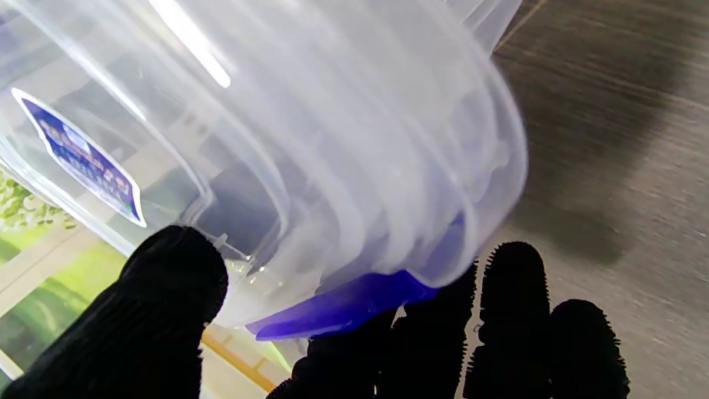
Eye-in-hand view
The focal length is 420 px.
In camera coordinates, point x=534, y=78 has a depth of 10.2 centimeters.
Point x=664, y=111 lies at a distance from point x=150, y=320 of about 11.0 centimeters.
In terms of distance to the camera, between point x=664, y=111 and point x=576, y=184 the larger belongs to point x=576, y=184.
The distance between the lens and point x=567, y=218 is 12.9 centimeters.
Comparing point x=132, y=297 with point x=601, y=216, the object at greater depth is point x=601, y=216.
